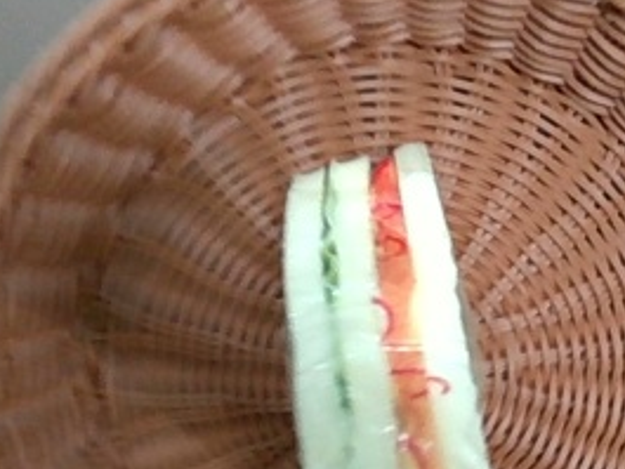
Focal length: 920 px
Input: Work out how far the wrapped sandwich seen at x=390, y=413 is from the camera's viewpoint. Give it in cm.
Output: 22.9 centimeters
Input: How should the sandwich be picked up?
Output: Grip it gently by its sides so the soft bread isn't crushed.
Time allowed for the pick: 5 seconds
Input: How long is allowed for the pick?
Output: The pick is allowed 5 seconds.
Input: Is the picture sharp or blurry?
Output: The picture is somewhat blurry, with little fine detail.
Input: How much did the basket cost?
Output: Can't tell from the photo.
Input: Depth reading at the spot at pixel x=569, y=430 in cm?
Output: 32.3 centimeters
